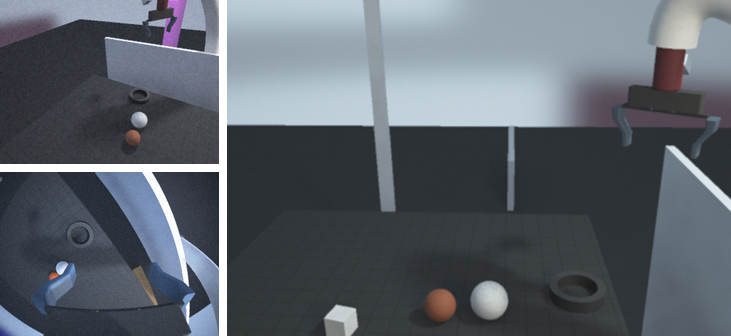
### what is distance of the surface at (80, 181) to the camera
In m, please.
0.999 meters.

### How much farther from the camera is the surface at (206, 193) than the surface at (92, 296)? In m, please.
0.395 meters.

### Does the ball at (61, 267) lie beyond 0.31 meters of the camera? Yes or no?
Yes.

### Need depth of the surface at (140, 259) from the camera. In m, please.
1.507 meters.

